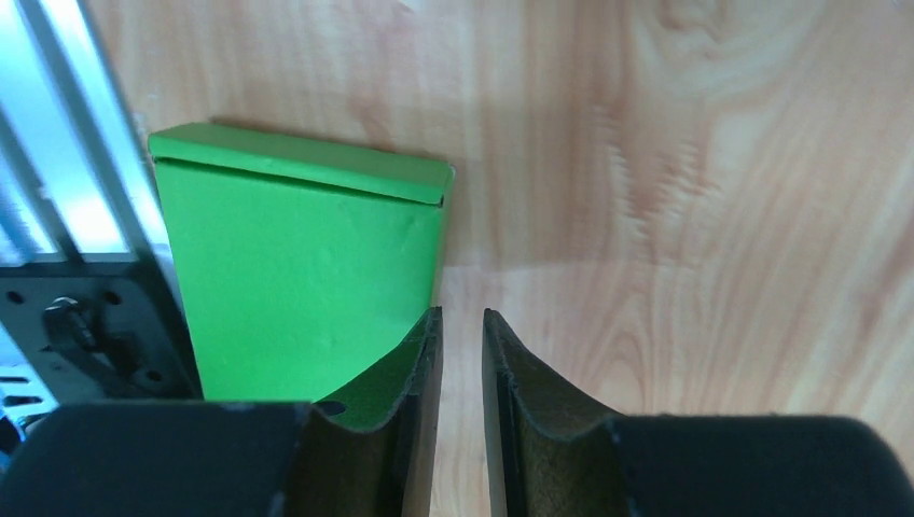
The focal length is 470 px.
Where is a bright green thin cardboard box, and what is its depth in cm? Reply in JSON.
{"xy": [306, 220], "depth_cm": 13.3}
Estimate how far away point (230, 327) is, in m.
0.16
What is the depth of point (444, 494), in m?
0.24
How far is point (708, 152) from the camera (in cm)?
13.9
